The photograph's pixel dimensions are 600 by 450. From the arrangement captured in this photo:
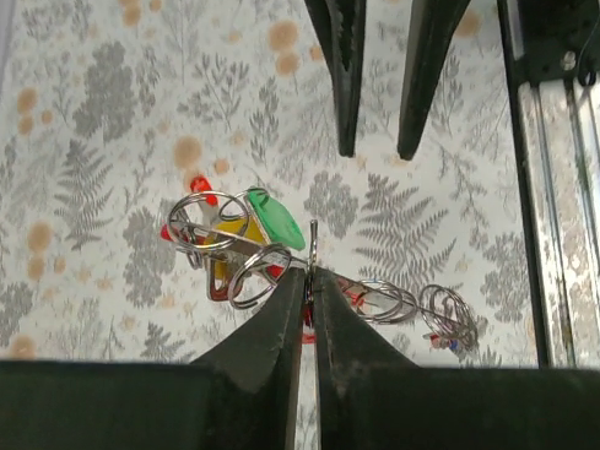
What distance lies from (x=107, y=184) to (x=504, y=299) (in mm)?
485

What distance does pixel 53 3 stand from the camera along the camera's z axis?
0.73m

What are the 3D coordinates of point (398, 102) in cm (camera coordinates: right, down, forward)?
(10.4, -13.0, 50.1)

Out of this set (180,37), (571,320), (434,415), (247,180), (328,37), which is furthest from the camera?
(180,37)

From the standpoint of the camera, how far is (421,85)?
0.427 feet

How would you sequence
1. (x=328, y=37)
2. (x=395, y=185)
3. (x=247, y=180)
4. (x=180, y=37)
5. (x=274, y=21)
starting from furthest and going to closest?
(x=180, y=37)
(x=274, y=21)
(x=247, y=180)
(x=395, y=185)
(x=328, y=37)

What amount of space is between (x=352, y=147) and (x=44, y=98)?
26.99 inches

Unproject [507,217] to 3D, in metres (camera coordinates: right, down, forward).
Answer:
(0.194, -0.007, 0.440)

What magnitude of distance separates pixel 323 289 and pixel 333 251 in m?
0.37

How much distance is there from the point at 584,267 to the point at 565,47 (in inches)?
8.28

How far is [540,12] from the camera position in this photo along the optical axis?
0.46 metres

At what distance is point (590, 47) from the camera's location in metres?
0.43

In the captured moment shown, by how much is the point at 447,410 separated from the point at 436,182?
45.8 centimetres

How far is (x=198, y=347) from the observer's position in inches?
20.54

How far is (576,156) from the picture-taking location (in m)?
0.43

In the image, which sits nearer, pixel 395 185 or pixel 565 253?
pixel 565 253

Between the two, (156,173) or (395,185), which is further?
(156,173)

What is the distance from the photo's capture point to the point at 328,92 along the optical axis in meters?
0.53

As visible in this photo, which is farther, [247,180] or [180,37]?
[180,37]

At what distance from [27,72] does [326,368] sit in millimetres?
801

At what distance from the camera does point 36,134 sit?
2.231 ft

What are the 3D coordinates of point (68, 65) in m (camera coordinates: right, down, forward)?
(-0.333, -0.230, 0.688)

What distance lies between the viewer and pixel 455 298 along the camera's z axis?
434mm
